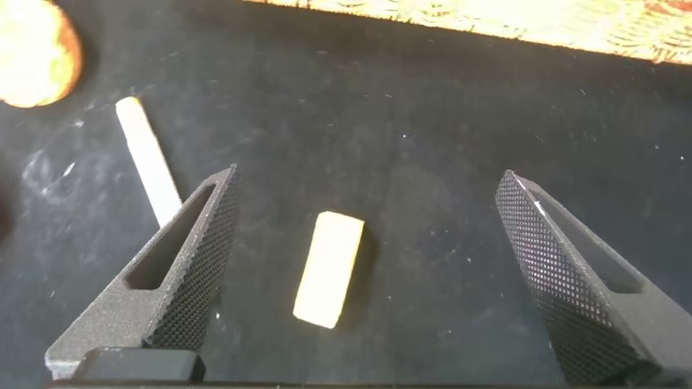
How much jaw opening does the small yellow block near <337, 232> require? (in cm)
2.7
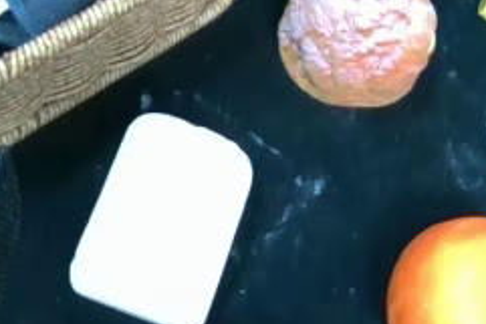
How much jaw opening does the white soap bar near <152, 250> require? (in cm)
5.9
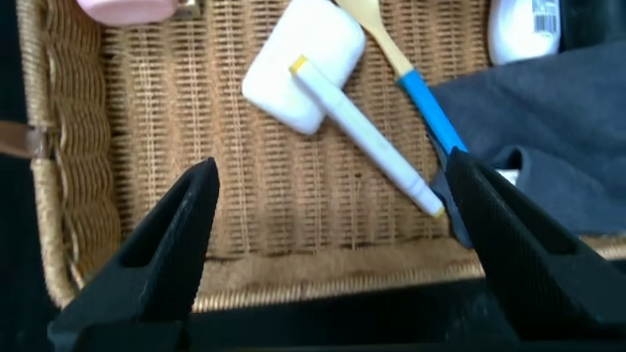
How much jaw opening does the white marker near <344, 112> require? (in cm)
1.6
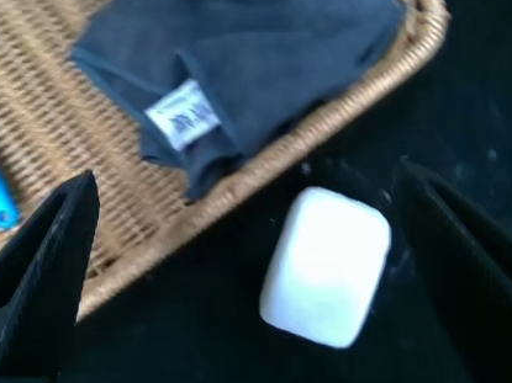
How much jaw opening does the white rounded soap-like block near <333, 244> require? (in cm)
6.3
